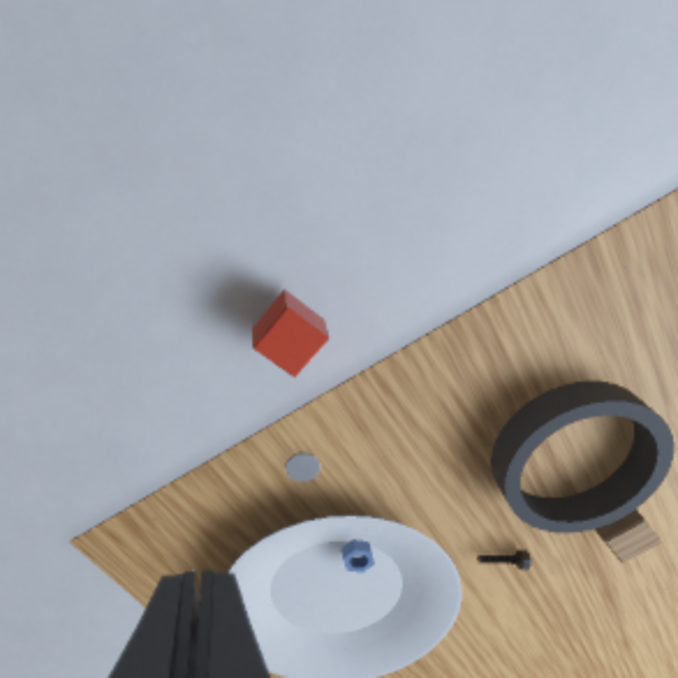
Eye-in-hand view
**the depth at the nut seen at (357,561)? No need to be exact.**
37 cm

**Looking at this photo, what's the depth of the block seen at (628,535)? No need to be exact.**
37 cm

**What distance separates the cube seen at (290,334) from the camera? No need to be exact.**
29 cm

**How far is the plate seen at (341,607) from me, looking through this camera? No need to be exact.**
40 cm

